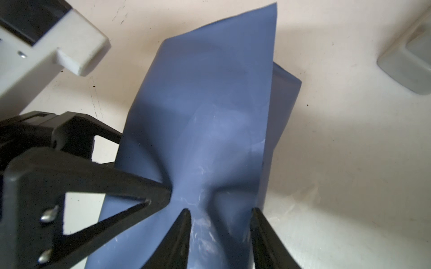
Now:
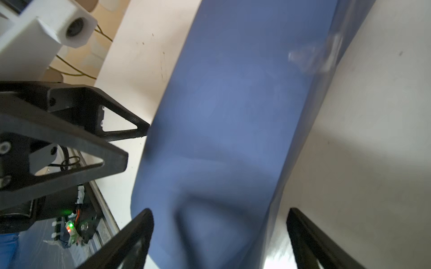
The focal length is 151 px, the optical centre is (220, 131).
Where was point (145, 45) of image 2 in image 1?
[65, 73]
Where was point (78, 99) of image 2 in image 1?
moved
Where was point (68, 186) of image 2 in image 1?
moved
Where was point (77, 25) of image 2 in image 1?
moved
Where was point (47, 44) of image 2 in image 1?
moved
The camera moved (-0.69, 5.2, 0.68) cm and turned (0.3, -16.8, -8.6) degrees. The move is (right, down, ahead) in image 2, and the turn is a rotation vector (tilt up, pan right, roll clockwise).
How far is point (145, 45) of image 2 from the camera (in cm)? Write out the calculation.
In image 1: (65, 73)
Lens distortion: small, but non-square pixels can throw off triangulation
Depth by eye ≈ 36.0 cm
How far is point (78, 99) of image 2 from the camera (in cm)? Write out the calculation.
In image 1: it moved, so can't triangulate
Depth by eye ≈ 18.3 cm
